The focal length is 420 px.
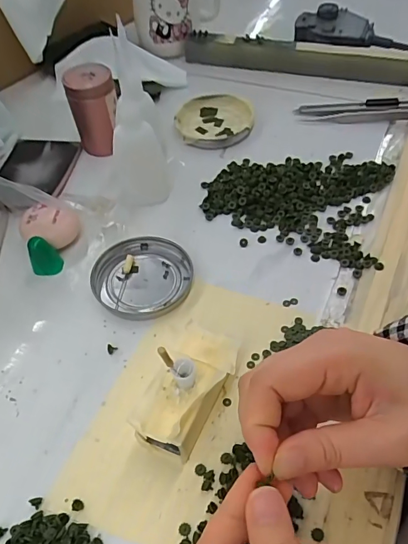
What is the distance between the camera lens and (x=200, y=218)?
0.40 m

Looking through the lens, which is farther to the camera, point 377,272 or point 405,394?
point 377,272

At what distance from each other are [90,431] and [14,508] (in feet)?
0.21

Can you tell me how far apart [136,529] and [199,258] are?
0.21 meters

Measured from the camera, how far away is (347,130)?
48.4 centimetres

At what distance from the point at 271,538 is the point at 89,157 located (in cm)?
41.1

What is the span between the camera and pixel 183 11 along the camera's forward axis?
0.56 metres

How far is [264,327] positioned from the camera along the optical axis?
31.2 cm

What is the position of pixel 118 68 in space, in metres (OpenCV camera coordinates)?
(-0.093, -0.211, 0.535)

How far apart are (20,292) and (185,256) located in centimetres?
13.8

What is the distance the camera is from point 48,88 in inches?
22.58

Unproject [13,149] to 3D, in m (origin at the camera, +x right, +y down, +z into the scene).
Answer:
(-0.195, -0.115, 0.479)

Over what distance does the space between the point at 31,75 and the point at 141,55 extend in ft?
0.44

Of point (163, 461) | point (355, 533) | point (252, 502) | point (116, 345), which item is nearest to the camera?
point (252, 502)

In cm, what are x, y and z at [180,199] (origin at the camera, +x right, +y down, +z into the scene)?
(-2.1, -5.9, 41.3)

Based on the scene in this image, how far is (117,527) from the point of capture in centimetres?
22.1

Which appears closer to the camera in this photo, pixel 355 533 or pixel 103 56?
pixel 355 533

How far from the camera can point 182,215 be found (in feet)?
1.31

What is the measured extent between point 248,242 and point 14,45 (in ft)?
1.23

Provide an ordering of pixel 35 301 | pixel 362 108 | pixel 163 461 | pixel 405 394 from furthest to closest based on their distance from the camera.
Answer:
pixel 362 108 > pixel 35 301 > pixel 163 461 > pixel 405 394

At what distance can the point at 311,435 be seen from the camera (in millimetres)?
177

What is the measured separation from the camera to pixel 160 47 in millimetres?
582

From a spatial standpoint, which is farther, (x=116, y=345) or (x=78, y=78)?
(x=78, y=78)
